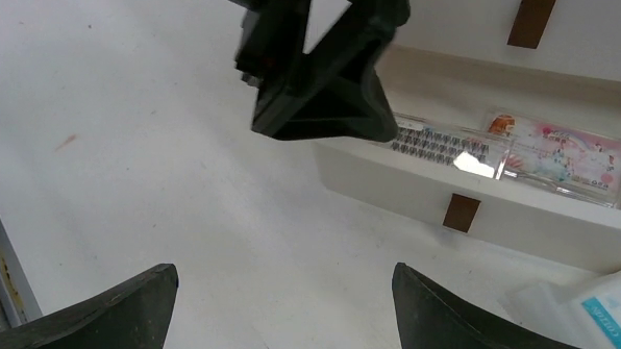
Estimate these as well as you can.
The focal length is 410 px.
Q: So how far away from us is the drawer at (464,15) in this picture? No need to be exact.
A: 30 cm
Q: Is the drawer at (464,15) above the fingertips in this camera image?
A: Yes
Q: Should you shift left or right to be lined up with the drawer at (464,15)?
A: Right
